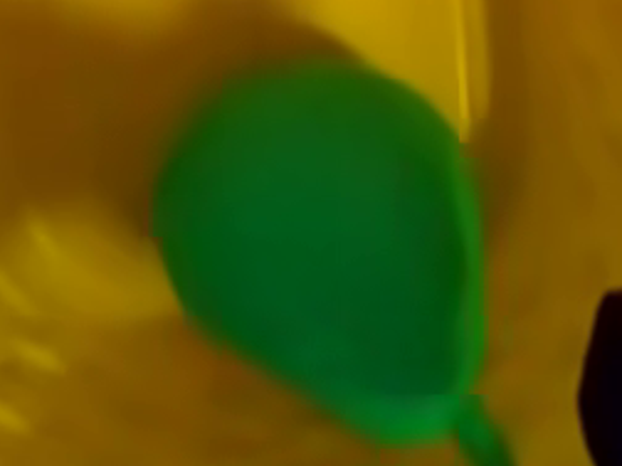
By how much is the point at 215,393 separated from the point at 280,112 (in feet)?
0.219

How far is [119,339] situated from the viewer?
9.00 inches

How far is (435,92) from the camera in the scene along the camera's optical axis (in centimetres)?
22.7

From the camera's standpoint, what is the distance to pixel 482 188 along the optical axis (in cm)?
23.5

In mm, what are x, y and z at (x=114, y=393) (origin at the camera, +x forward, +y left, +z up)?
(215, 45, -37)

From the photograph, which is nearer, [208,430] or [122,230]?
[208,430]

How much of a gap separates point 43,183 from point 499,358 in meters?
0.115

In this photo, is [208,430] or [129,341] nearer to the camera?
[208,430]

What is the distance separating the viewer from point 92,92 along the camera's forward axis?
21.8 cm

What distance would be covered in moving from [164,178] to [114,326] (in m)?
0.041

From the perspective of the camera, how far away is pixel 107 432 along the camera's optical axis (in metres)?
0.204

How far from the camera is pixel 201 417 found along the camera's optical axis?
21.2 centimetres

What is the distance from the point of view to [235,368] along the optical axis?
0.226 m

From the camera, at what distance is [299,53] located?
220 mm

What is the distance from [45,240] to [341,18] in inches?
3.49

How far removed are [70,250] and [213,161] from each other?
48 mm

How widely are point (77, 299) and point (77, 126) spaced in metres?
0.043

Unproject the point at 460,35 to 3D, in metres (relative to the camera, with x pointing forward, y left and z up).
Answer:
(0.223, -0.036, 0.047)

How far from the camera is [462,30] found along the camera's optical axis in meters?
0.222

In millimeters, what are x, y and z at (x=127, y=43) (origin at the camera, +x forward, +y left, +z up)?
(215, 42, 44)
